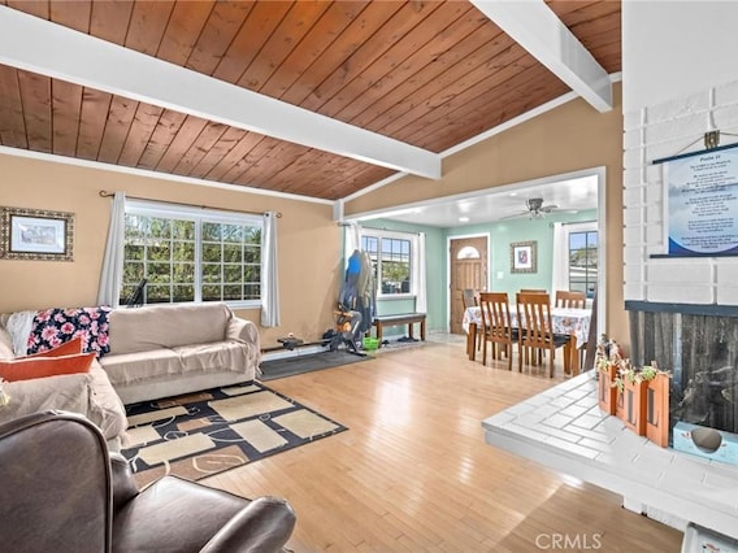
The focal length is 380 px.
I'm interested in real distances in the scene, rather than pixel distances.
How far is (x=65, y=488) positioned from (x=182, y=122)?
3.21 m

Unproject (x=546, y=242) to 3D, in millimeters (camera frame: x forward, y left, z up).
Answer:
(6428, -2988, 579)

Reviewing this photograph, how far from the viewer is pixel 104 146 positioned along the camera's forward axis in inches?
138

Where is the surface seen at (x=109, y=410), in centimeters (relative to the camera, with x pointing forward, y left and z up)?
(214, 147, -76)

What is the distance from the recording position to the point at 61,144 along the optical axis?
3.44m

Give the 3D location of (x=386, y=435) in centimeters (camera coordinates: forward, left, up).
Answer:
(280, -13, -117)

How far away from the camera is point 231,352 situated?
3.86 m

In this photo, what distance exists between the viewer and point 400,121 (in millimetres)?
3596

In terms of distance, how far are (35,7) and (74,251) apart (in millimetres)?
2487

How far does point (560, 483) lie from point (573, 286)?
184 inches

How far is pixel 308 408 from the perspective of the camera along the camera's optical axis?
3.34m

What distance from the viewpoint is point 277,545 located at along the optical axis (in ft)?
3.10

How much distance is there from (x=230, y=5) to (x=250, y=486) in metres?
2.66

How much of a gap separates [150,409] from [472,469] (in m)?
2.73

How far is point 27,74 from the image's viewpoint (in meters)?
2.40

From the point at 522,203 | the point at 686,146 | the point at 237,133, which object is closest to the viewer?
the point at 686,146

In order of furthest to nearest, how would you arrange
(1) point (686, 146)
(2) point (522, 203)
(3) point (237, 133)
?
(2) point (522, 203), (3) point (237, 133), (1) point (686, 146)

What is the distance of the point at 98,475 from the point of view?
0.69 m

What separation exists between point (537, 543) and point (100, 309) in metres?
3.98

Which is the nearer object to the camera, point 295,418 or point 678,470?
point 678,470

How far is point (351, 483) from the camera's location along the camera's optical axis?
2.16 m

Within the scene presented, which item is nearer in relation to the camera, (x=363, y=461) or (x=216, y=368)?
(x=363, y=461)

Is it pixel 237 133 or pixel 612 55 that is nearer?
pixel 612 55
